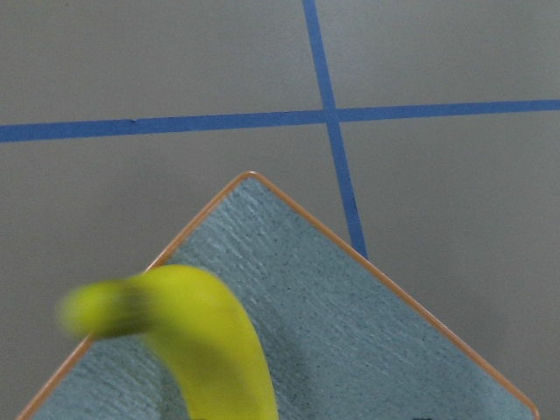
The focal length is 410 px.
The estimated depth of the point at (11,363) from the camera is 21 centimetres.
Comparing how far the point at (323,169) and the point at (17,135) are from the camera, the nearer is the point at (17,135).
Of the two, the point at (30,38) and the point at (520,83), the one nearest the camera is the point at (30,38).
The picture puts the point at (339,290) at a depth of 21 centimetres.
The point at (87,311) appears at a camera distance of 15 centimetres.
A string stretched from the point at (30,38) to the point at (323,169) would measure 20 centimetres.
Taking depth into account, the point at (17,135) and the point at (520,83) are 38 centimetres apart.
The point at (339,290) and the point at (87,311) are 12 centimetres apart.
